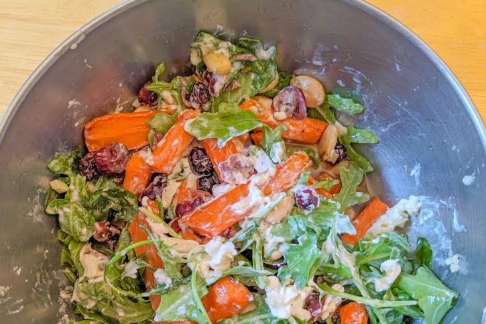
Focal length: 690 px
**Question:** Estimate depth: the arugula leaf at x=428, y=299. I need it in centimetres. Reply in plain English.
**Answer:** The arugula leaf at x=428, y=299 sits 31.6 cm from the camera.

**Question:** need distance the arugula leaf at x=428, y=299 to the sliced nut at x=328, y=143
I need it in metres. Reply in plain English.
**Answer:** The vector from the arugula leaf at x=428, y=299 to the sliced nut at x=328, y=143 has a length of 0.094 m.

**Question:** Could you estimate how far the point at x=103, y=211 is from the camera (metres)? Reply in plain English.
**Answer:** From the viewpoint of this photo, the point at x=103, y=211 is 0.336 m away.

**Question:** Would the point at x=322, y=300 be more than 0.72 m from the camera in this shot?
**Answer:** No.

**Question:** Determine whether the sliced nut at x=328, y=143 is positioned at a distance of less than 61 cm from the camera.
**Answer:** Yes.

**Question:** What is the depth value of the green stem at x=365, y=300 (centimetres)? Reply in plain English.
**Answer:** The green stem at x=365, y=300 has a depth from the camera of 31.9 cm.

